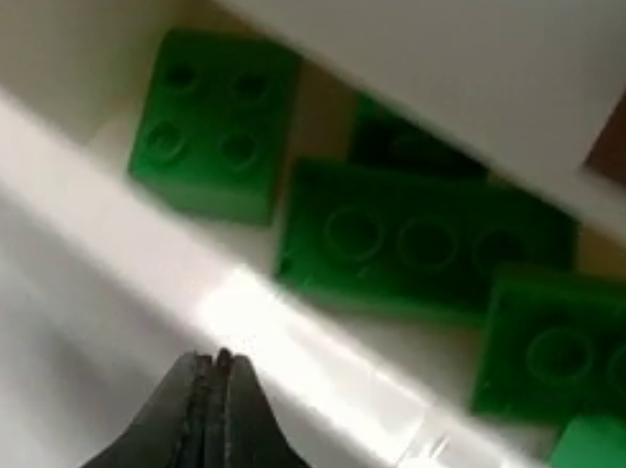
Query: Would rotating the camera to the right push the green lego at x=208, y=152 further from the centre of view?
Result: yes
Query: Is the right half of the image free of the green lego at x=208, y=152?
Result: yes
